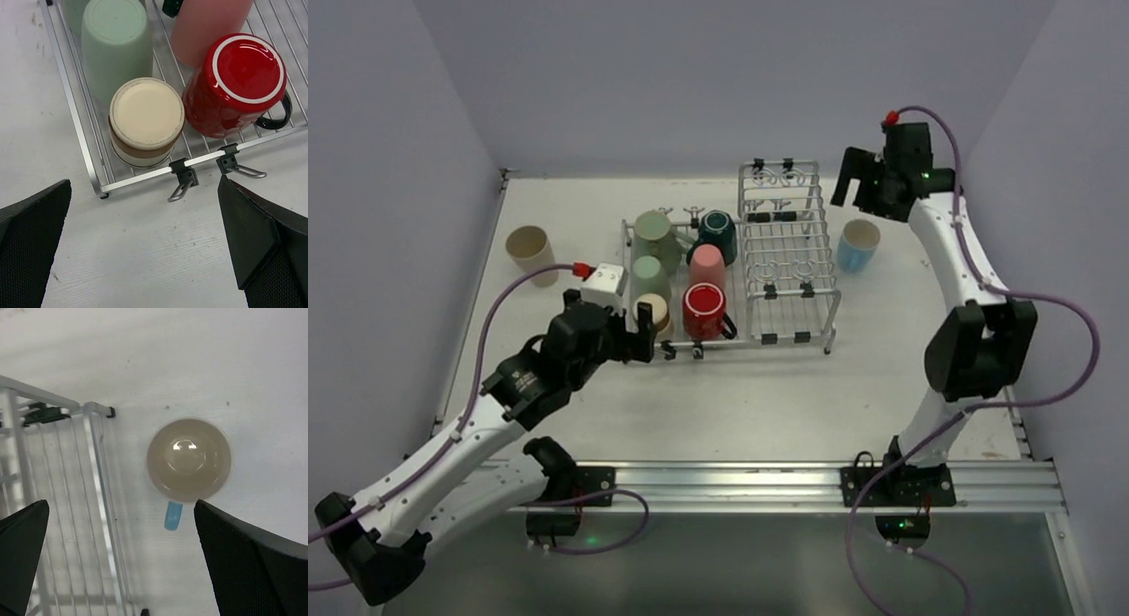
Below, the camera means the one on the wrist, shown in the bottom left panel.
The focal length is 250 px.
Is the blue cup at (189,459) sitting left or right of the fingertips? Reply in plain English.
Confirmed: right.
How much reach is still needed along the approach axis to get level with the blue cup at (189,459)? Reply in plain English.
About 8 cm, forward only.
